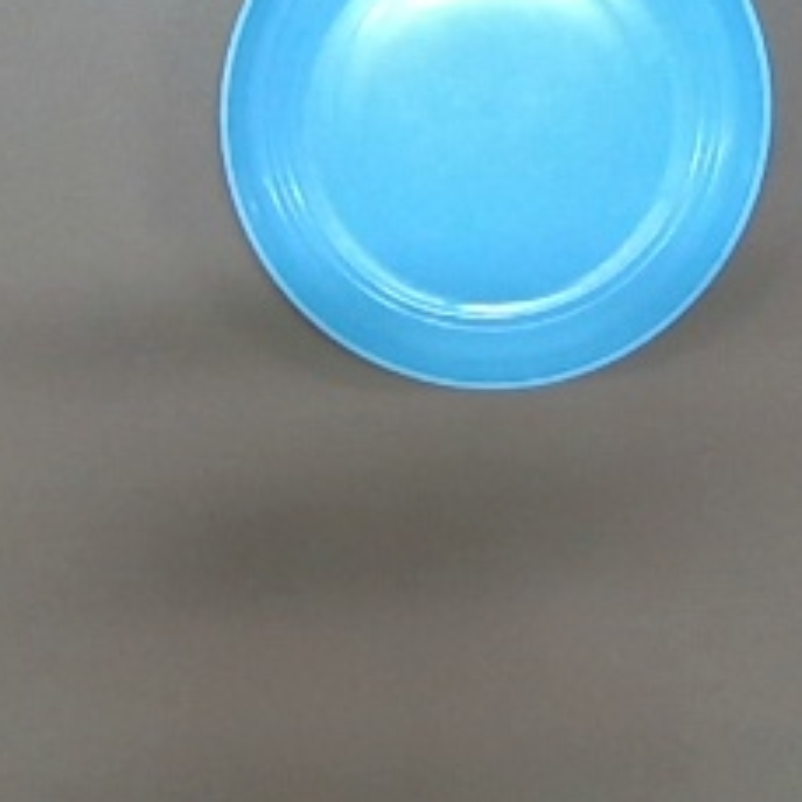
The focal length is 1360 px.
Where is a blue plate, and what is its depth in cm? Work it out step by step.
Position in the image: (499, 106)
Opposite edges: (222, 112), (768, 112)
Span in pixels = 768 − 222 = 546 px
Physical span ≈ 19.7 cm
Distance from the camera = focal length × physical span ÷ span in pixels = 1360 × 19.7 ÷ 546 = 49.1 cm
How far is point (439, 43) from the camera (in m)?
0.499
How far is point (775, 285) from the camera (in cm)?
52.7
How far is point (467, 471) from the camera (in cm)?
54.4
